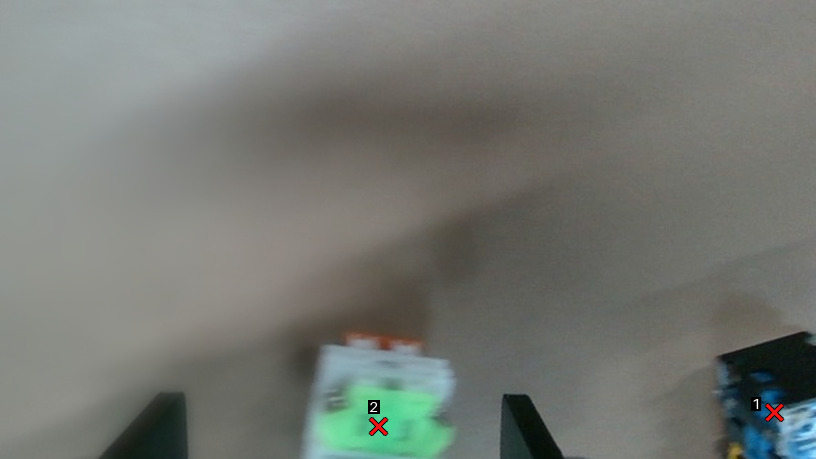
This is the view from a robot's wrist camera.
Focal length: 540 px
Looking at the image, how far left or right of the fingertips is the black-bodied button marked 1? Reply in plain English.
Lining my fingers up with the black-bodied button marked 1 takes a sideways move of 13.3 cm to the right.
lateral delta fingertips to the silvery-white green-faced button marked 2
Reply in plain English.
The left/right gap between the gripper fingers and the silvery-white green-faced button marked 2 measures 1.0 cm to the right.
